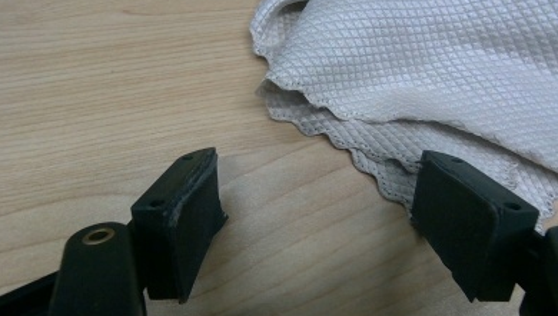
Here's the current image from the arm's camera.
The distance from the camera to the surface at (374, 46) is 12.4 cm.
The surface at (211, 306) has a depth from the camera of 9.0 cm.
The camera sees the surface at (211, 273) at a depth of 9.5 cm.
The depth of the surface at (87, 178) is 11.1 cm.
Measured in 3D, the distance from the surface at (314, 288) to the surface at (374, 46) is 9.4 cm.
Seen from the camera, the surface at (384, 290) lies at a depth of 9.1 cm.
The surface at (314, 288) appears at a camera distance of 9.2 cm.
